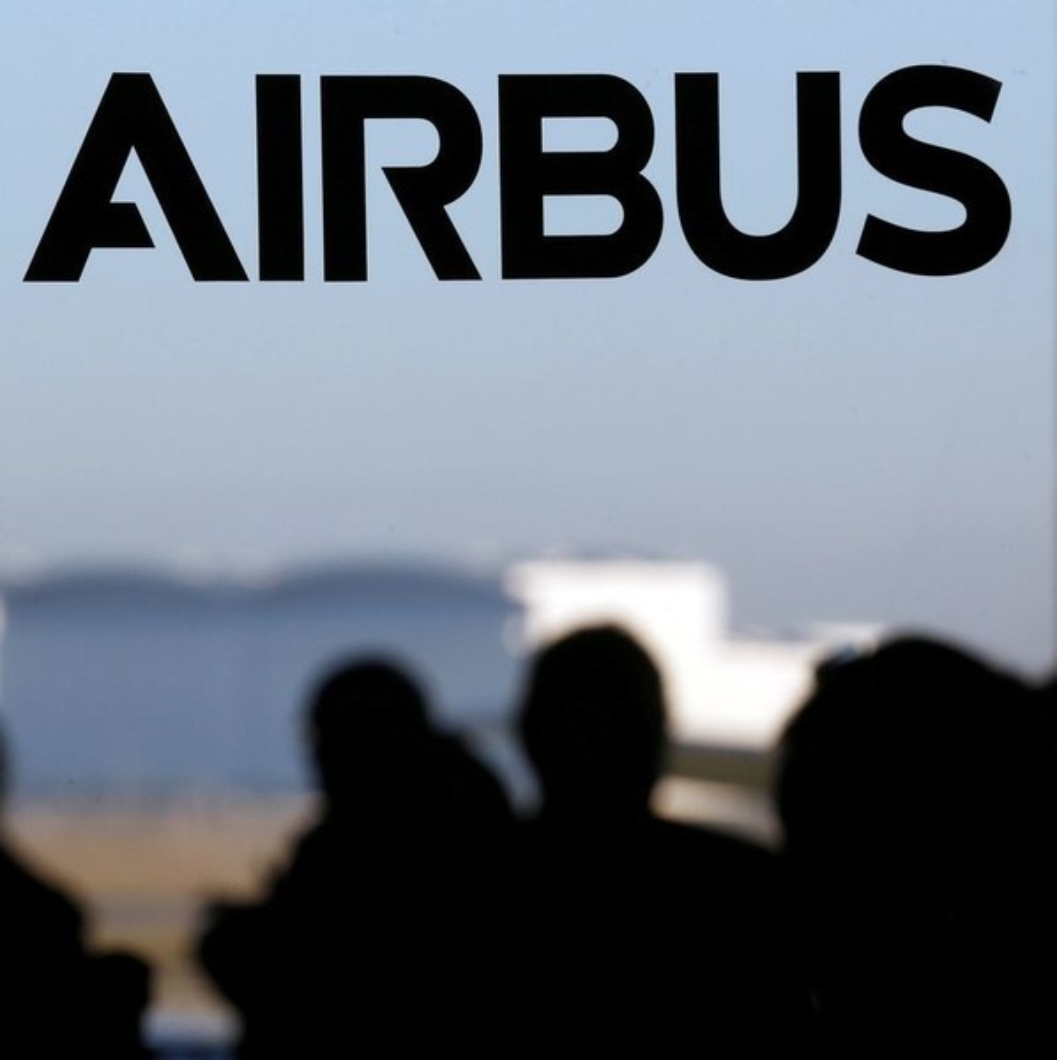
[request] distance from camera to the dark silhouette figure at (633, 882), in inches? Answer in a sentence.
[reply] Along the camera's viewing axis, the dark silhouette figure at (633, 882) is 113.9 in out.
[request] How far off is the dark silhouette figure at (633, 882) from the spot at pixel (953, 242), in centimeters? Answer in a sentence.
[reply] In the real scene, the spot at pixel (953, 242) and the dark silhouette figure at (633, 882) are separated by 97.5 cm, point to point.
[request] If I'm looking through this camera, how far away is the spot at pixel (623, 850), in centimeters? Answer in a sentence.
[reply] The camera is separated from the spot at pixel (623, 850) by 288.0 cm.
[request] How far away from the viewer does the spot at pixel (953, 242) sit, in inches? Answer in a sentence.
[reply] Along the camera's viewing axis, the spot at pixel (953, 242) is 113.4 in out.
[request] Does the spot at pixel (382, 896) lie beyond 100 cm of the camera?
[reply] Yes
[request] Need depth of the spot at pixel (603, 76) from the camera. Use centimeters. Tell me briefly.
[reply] The depth of the spot at pixel (603, 76) is 287.2 cm.
